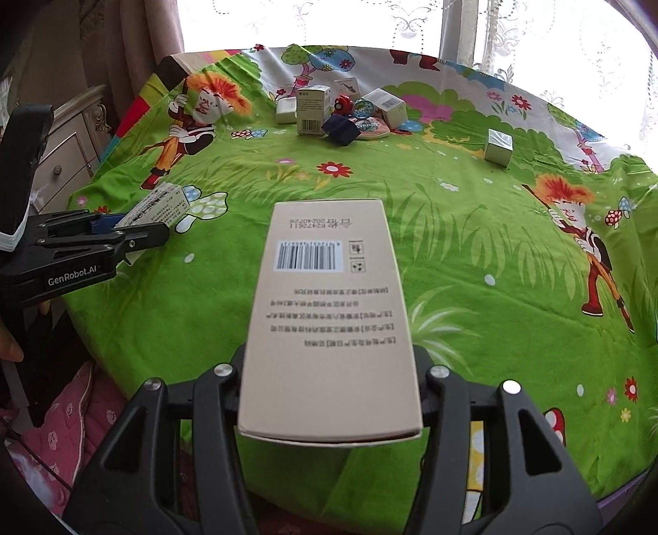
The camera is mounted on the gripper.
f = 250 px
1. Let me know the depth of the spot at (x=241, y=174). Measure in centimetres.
25.9 centimetres.
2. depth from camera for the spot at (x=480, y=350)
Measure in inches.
5.1 inches.
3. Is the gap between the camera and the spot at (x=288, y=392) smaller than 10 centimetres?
Yes.
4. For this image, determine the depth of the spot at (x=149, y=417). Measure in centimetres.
4.7 centimetres.
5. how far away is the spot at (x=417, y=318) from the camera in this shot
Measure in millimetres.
146 millimetres.
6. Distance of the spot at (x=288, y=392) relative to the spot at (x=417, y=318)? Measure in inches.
4.2 inches.
